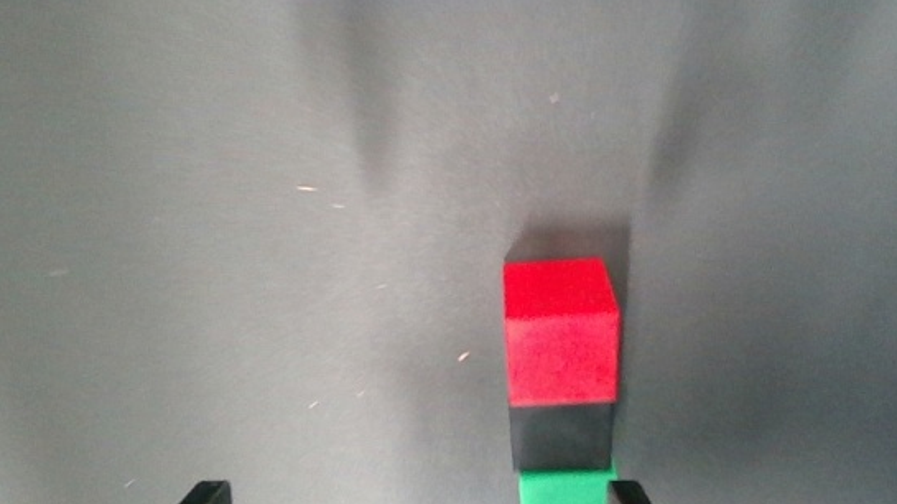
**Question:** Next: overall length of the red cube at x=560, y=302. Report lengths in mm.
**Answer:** 46 mm

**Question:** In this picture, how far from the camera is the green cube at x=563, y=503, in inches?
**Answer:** 8.4 in

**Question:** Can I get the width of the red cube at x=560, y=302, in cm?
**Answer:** 3.2 cm

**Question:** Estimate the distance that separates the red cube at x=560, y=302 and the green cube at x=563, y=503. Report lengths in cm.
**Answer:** 7.4 cm

